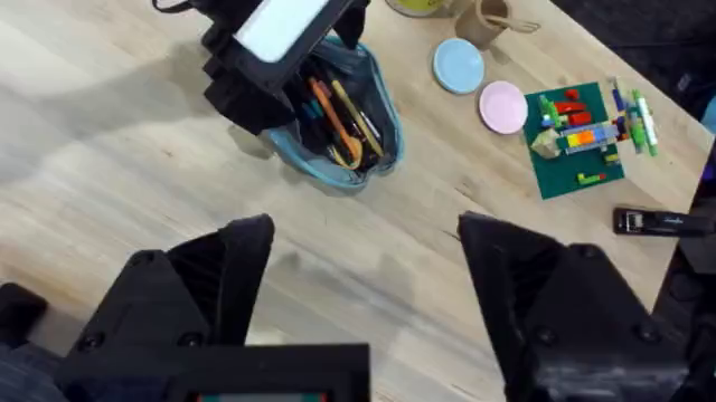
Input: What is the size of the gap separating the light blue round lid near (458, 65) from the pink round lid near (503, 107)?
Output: ~1.4 centimeters.
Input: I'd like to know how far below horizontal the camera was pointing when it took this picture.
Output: ~74 deg.
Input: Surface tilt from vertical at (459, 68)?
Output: ~86 deg.
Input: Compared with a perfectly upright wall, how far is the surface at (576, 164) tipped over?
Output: ~89 deg.
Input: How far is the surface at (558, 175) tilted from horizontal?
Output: ~2 deg.
